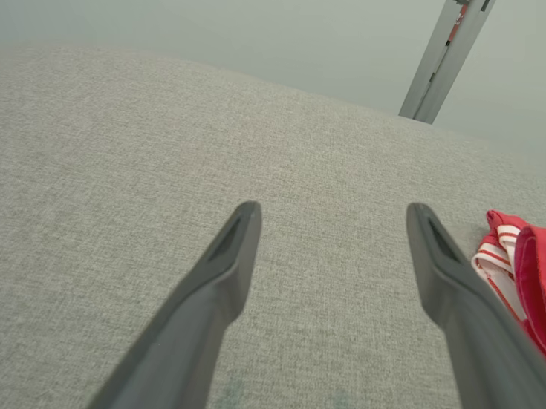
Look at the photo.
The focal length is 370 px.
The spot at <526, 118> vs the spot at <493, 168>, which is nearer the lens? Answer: the spot at <493, 168>
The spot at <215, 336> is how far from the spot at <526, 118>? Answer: roughly 0.799m
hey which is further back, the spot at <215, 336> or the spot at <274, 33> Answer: the spot at <274, 33>
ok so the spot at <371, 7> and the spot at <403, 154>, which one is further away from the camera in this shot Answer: the spot at <371, 7>
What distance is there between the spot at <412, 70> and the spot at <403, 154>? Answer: roughly 0.401m
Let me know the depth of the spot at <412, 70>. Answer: roughly 0.631m
